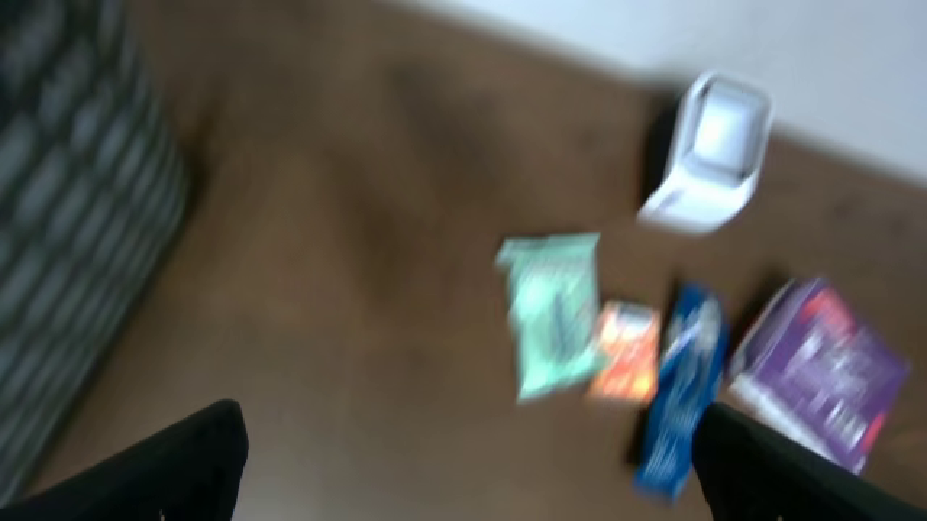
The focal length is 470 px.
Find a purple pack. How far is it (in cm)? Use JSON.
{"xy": [819, 375], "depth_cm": 41.7}
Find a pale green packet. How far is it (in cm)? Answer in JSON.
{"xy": [548, 262], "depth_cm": 43.4}
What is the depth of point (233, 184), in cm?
38.4
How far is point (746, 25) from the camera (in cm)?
41.8
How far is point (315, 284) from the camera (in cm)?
37.9
